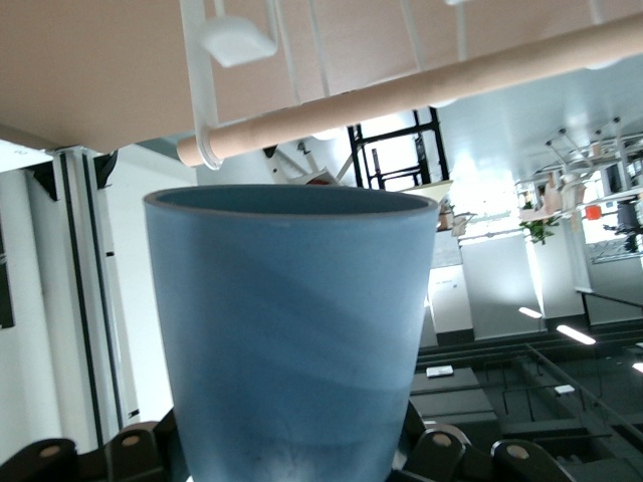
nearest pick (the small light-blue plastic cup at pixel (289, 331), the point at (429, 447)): The small light-blue plastic cup at pixel (289, 331).
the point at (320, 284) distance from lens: 8.3cm.
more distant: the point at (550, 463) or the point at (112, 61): The point at (112, 61).
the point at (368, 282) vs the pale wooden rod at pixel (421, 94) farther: The pale wooden rod at pixel (421, 94).
